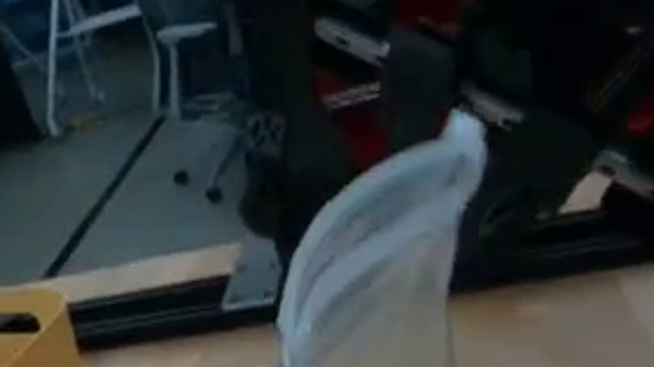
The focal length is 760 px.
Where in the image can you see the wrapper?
[379, 295]

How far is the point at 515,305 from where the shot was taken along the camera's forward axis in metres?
0.62

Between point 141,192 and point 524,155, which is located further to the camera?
point 141,192

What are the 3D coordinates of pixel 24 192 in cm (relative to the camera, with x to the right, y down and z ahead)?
(-156.5, 4.1, 377.0)

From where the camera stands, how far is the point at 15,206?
3.61m

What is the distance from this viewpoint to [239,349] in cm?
63.8

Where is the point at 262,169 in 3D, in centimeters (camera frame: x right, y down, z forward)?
(-5.4, -1.1, 62.8)

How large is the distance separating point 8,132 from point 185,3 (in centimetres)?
200.7

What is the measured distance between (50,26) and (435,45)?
189.81 inches

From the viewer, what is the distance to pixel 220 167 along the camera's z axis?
342.9cm

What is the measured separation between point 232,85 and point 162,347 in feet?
8.17

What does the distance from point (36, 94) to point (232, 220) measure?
100.41 inches

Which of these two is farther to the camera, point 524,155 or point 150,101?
point 150,101

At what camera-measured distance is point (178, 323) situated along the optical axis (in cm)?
67.4

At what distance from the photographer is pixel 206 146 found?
12.377 feet

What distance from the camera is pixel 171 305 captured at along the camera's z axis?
27.97 inches

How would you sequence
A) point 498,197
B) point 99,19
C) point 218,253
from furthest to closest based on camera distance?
point 99,19, point 218,253, point 498,197

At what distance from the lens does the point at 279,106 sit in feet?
1.94
